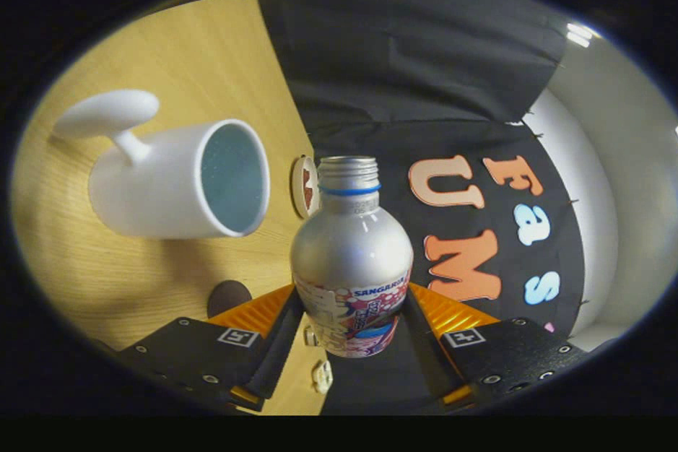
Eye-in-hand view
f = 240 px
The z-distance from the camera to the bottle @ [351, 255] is 0.100 metres.
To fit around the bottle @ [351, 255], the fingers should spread 0.060 metres.
